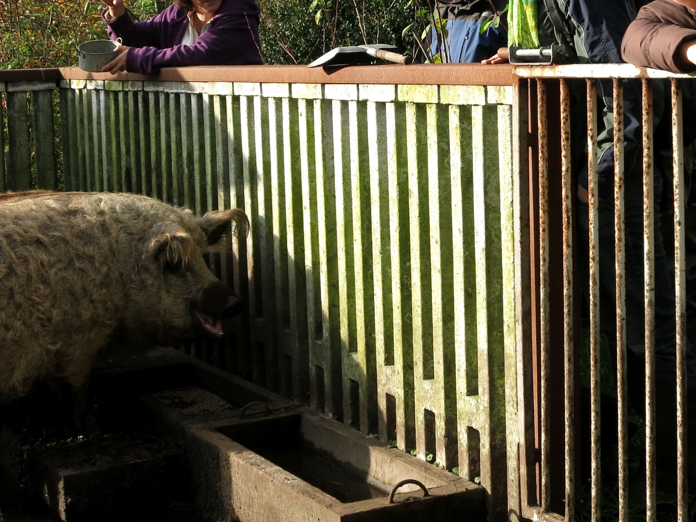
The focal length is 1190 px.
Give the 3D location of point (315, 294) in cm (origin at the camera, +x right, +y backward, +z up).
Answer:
(-15, -552, -15)

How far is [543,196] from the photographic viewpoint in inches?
153

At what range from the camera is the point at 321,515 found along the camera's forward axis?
4.19 metres

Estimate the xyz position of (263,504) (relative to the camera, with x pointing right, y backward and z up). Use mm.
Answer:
(-319, -4610, -931)

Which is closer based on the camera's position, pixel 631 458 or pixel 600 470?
pixel 600 470

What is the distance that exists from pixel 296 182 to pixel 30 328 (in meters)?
1.37

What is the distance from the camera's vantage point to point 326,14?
33.5 ft

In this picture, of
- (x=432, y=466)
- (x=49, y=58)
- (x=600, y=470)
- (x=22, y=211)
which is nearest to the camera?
(x=600, y=470)

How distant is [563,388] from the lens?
4.08m

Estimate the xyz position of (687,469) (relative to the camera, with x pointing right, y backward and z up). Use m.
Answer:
(1.03, -3.56, -0.63)

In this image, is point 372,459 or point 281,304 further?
point 281,304

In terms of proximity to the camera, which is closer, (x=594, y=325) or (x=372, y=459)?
(x=594, y=325)

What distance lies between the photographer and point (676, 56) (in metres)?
3.05

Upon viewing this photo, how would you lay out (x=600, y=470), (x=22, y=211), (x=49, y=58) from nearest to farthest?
(x=600, y=470) → (x=22, y=211) → (x=49, y=58)

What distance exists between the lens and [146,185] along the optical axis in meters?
7.21

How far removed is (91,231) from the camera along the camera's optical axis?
18.6ft

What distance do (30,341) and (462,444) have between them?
2.08 m

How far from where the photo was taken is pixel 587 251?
4.49 meters

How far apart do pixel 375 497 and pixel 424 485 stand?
1.42 feet

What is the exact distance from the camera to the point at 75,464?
5.20m

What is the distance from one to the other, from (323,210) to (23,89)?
364cm

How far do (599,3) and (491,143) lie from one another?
618mm

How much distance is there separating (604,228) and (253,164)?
2200 millimetres
